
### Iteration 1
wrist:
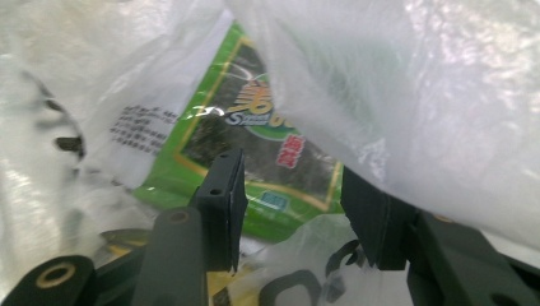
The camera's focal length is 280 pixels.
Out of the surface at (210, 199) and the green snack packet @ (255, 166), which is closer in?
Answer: The surface at (210, 199).
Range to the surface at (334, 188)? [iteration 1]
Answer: 140 mm.
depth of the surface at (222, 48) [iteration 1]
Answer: 185 mm.

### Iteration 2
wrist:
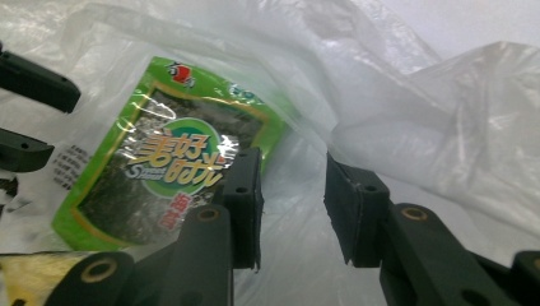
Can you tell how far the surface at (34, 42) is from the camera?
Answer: 236 mm.
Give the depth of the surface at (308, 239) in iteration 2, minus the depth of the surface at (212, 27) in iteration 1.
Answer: -43 mm.

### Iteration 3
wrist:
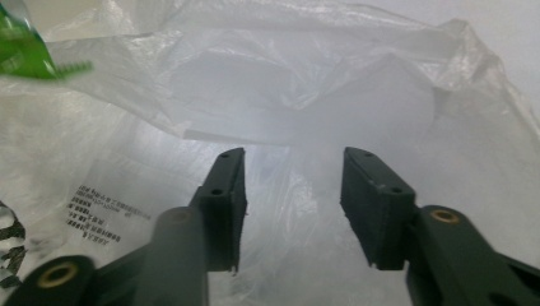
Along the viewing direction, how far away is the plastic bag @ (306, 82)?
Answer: 190 mm.
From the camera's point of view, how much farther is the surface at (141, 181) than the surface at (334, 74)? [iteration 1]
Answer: 35 mm.
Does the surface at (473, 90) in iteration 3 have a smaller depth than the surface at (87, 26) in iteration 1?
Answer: Yes.
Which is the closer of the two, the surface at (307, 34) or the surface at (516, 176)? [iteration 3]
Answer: The surface at (516, 176).
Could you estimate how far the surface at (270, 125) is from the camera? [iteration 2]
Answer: 157 mm.
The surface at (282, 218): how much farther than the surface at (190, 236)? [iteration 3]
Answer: 108 mm.
